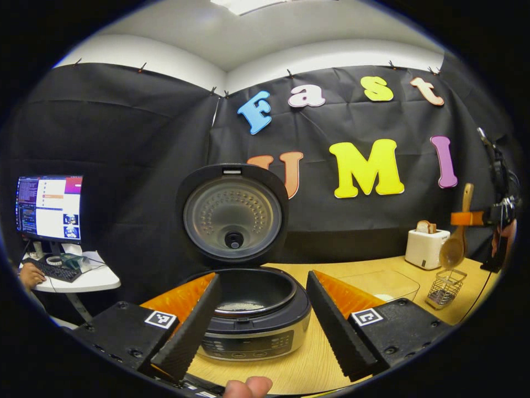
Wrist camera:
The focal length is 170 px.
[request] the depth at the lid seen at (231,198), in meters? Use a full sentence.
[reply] The distance from the camera to the lid seen at (231,198) is 0.305 m.
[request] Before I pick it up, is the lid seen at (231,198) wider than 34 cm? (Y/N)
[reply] N
